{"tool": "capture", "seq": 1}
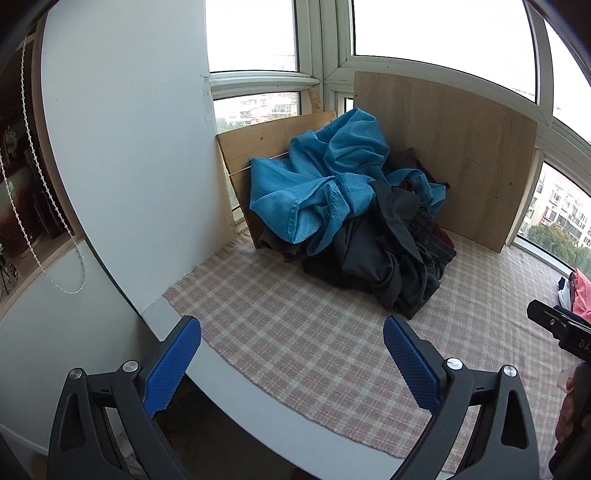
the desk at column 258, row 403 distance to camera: 246 millimetres
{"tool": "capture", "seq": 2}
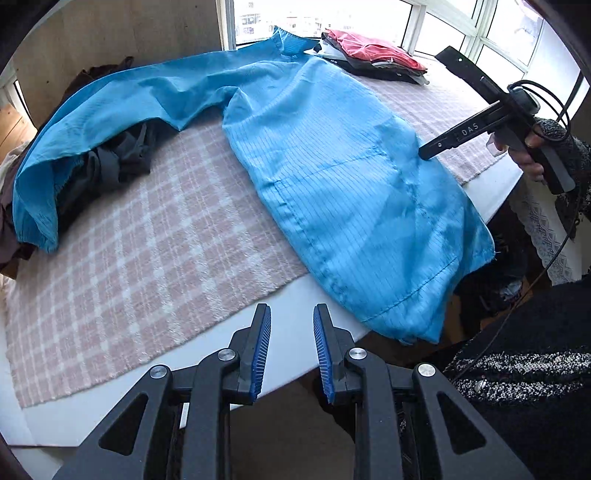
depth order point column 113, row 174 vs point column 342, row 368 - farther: Point column 113, row 174
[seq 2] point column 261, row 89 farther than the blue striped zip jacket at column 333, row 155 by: 85 millimetres
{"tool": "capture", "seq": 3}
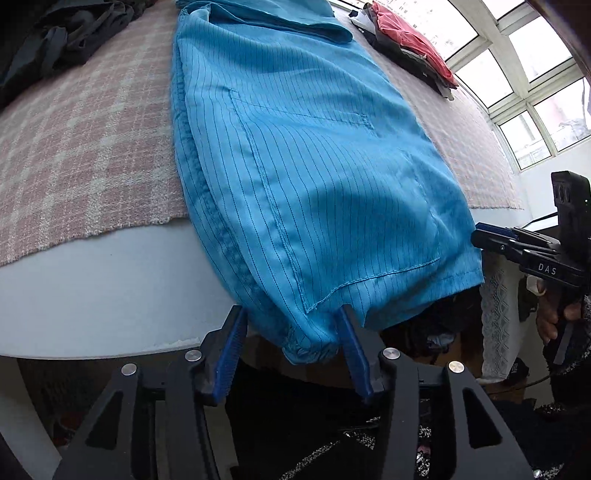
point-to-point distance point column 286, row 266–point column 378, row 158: 101 millimetres
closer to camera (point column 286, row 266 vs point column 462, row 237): Point column 286, row 266
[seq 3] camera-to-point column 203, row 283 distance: 115 millimetres
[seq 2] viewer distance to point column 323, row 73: 322 millimetres
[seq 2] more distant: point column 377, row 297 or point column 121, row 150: Point column 121, row 150
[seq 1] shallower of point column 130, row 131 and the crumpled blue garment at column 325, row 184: Point column 130, row 131
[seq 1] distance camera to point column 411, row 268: 350 millimetres
